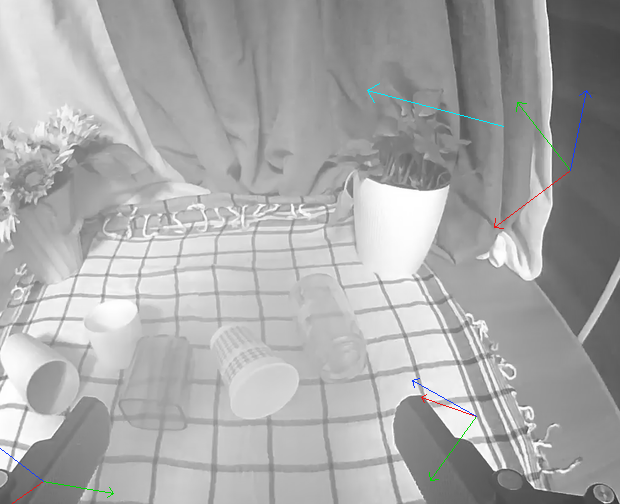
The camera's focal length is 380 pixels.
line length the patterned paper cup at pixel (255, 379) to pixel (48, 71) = 22.3 in
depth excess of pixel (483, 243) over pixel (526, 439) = 9.8 in
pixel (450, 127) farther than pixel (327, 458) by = 8.1 in
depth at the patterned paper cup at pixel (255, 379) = 13.2 in
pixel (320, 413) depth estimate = 14.6 in
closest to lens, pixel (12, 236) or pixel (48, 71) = pixel (12, 236)
